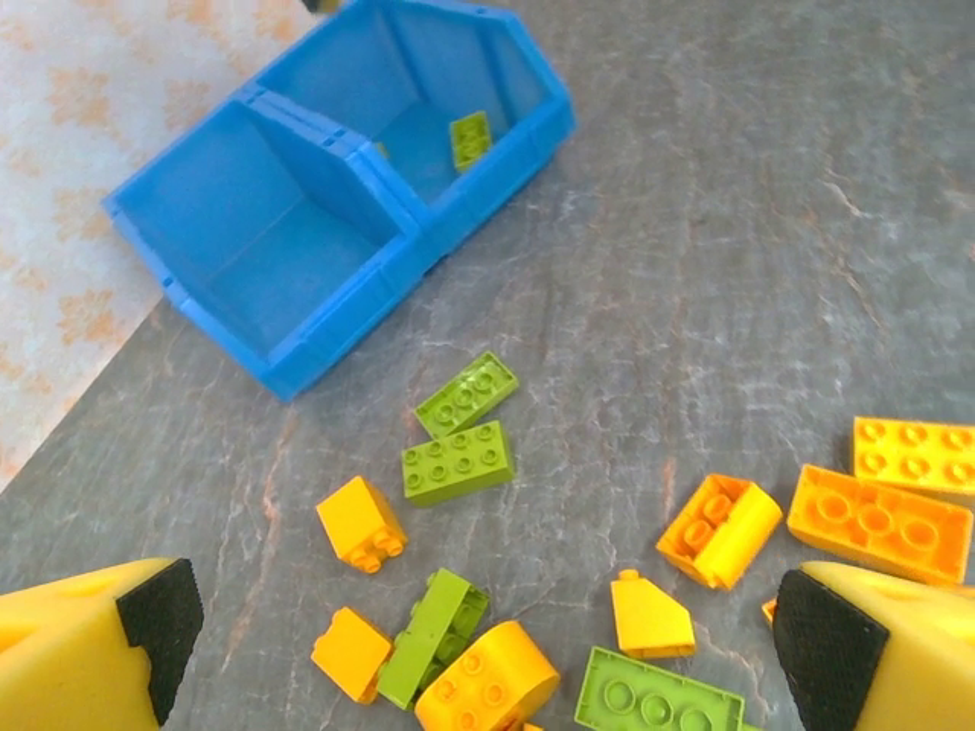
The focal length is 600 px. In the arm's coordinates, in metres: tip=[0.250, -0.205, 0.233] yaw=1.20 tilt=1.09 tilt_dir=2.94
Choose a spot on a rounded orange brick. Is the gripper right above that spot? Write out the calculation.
Rounded orange brick: pixel (488, 678)
Spot straight below the gripper: (643, 711)
Offset right in the image ≈ -0.064 m
Offset up in the image ≈ 0.014 m
Image right, in the arm's axes = (cos(yaw), sin(yaw)) = (cos(1.20), sin(1.20)) = (0.362, 0.932)
Image up, in the arm's axes = (-sin(yaw), cos(yaw)) = (-0.932, 0.362)
Move = offset right * image right + offset up * image up = -0.064 * (0.362, 0.932) + 0.014 * (-0.932, 0.362) = (-0.036, -0.055) m
Goal = tip + move = (0.250, -0.205) + (-0.036, -0.055) = (0.214, -0.260) m
Distance to move = sqrt((-0.036)^2 + (-0.055)^2) = 0.066 m
Lined up (within 0.02 m)? 0.066 >= 0.02, so no
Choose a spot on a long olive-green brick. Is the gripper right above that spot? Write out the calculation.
Long olive-green brick: pixel (434, 637)
Spot straight below the gripper: (643, 711)
Offset right in the image ≈ -0.092 m
Offset up in the image ≈ 0.033 m
Image right, in the arm's axes = (cos(yaw), sin(yaw)) = (cos(1.20), sin(1.20)) = (0.362, 0.932)
Image up, in the arm's axes = (-sin(yaw), cos(yaw)) = (-0.932, 0.362)
Move = offset right * image right + offset up * image up = -0.092 * (0.362, 0.932) + 0.033 * (-0.932, 0.362) = (-0.064, -0.074) m
Goal = tip + move = (0.250, -0.205) + (-0.064, -0.074) = (0.186, -0.279) m
Distance to move = sqrt((-0.064)^2 + (-0.074)^2) = 0.098 m
Lined up (within 0.02 m)? 0.098 >= 0.02, so no
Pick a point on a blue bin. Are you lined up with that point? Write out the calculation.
Blue bin: pixel (343, 312)
Spot straight below the gripper: (643, 711)
Offset right in the image ≈ -0.163 m
Offset up in the image ≈ 0.240 m
Image right, in the arm's axes = (cos(yaw), sin(yaw)) = (cos(1.20), sin(1.20)) = (0.362, 0.932)
Image up, in the arm's axes = (-sin(yaw), cos(yaw)) = (-0.932, 0.362)
Move = offset right * image right + offset up * image up = -0.163 * (0.362, 0.932) + 0.240 * (-0.932, 0.362) = (-0.283, -0.065) m
Goal = tip + move = (0.250, -0.205) + (-0.283, -0.065) = (-0.033, -0.270) m
Distance to move = sqrt((-0.283)^2 + (-0.065)^2) = 0.290 m
Lined up (within 0.02 m)? 0.290 >= 0.02, so no
